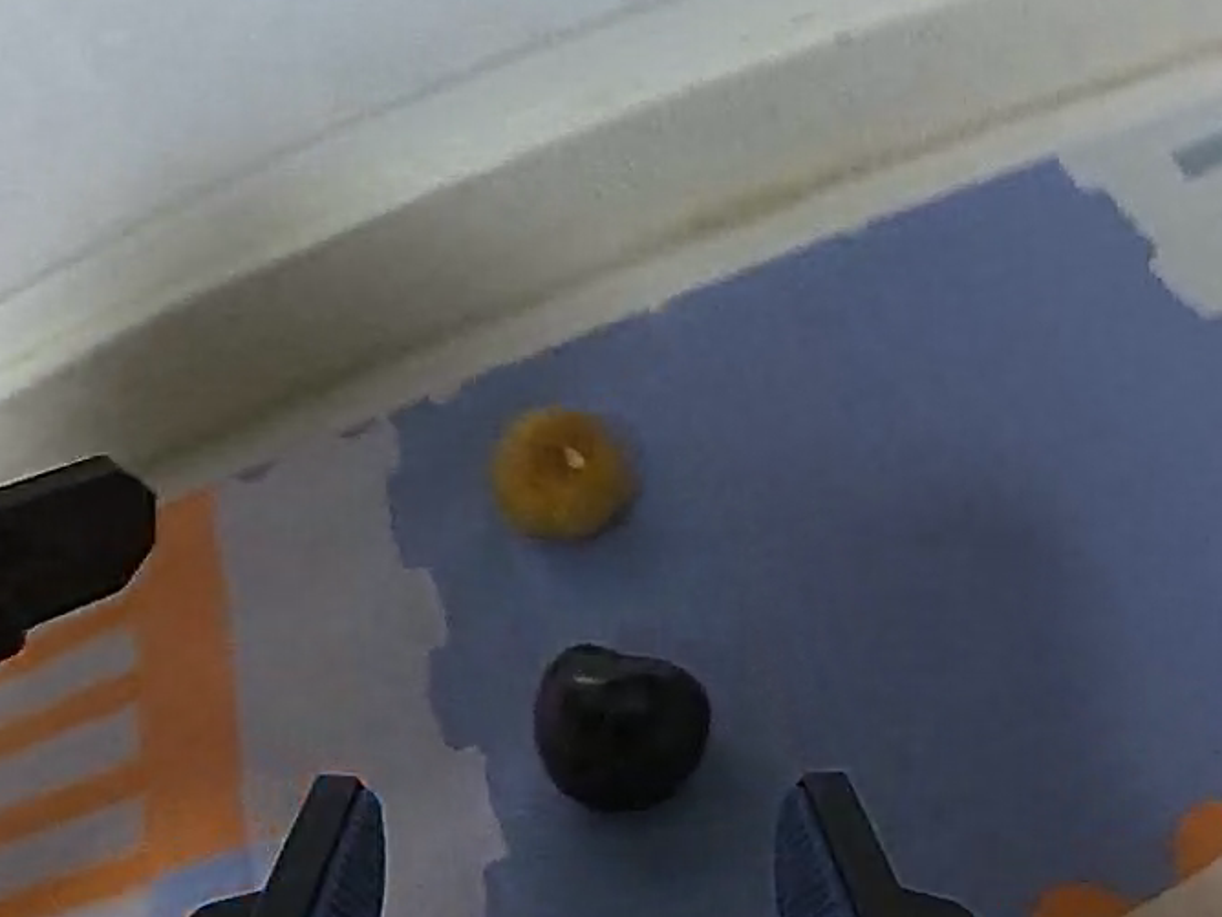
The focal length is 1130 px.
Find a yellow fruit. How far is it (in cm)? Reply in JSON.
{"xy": [557, 467], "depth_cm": 22.8}
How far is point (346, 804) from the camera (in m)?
0.109
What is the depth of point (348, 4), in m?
0.249
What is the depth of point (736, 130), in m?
0.283
